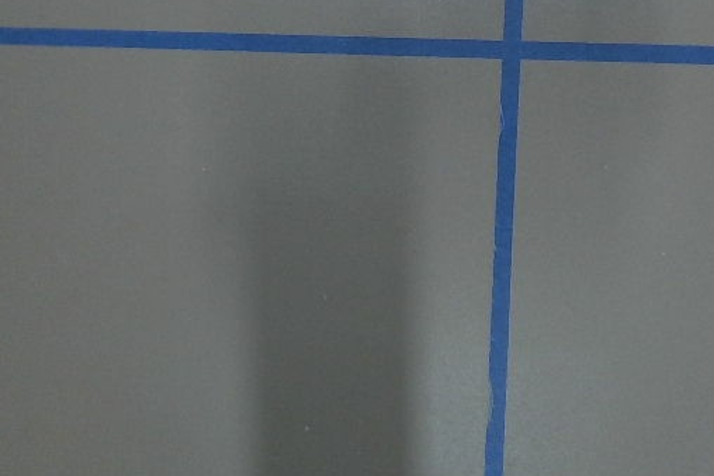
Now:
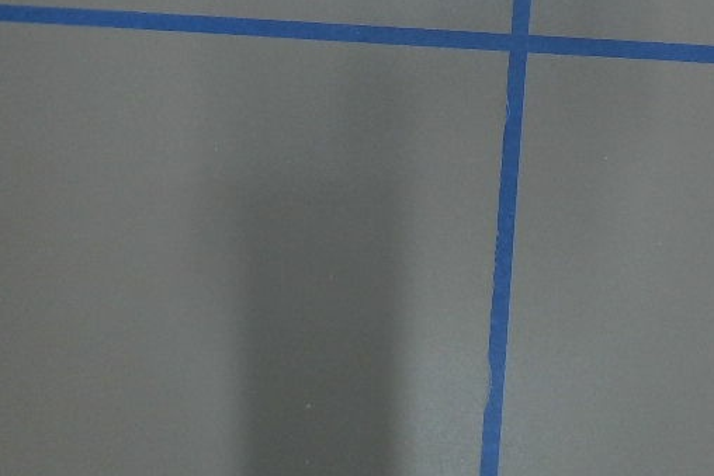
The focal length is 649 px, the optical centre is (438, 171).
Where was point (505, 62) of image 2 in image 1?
[497, 70]
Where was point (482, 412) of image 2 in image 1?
[484, 430]
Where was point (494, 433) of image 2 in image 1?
[496, 451]
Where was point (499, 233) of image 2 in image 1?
[497, 247]
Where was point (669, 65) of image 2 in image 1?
[670, 68]
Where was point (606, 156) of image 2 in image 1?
[606, 165]
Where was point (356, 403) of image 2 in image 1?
[355, 423]
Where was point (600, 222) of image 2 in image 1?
[601, 233]
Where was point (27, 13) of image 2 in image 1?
[10, 35]
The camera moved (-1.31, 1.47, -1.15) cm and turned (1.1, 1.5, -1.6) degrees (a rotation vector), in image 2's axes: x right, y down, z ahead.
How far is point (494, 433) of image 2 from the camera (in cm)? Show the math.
In image 1: (496, 451)
Lens distortion: small
Without the rotation = (496, 451) rotated by (-1.1, -1.5, 1.6) degrees = (471, 467)
Shift in y = 467 - 433 = 34 px
Pixels from centre = 467 - 171 = 296 px
Depth = (focal length · move down - pixels from centre · move ahead) / shift = (649 · 1.47 - 296 · (-1.15)) / 34 = (954.03 - (-340.4)) / 34 = 1294.43 / 34 = 38.1 cm
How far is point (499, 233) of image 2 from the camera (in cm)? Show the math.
In image 1: (497, 247)
Lens distortion: small
Without the rotation = (497, 247) rotated by (-1.1, -1.5, 1.6) degrees = (478, 261)
Shift in y = 261 - 233 = 28 px
Pixels from centre = 261 - 171 = 90 px
Depth = (focal length · move down - pixels from centre · move ahead) / shift = (649 · 1.47 - 90 · (-1.15)) / 28 = (954.03 - (-103.5)) / 28 = 1057.53 / 28 = 37.8 cm
